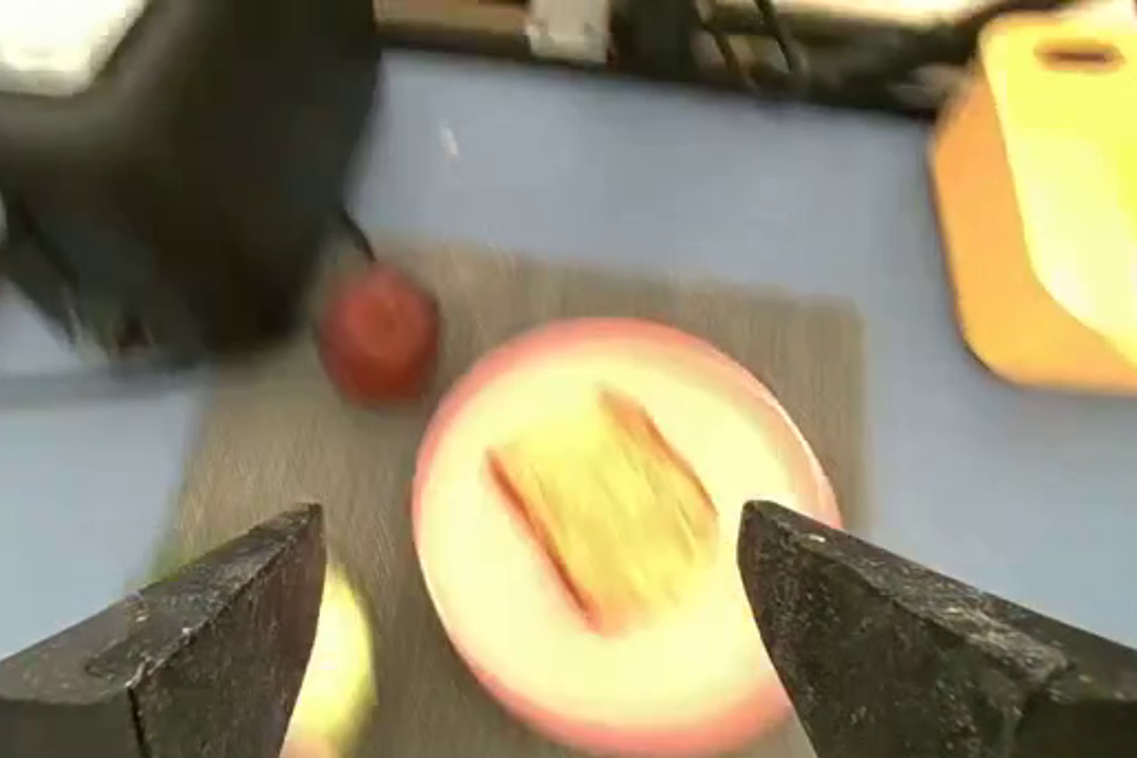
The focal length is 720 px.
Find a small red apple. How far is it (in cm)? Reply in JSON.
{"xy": [380, 333], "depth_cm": 32.4}
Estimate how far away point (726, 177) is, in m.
0.436
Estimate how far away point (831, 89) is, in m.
0.449
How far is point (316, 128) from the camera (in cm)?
32.5
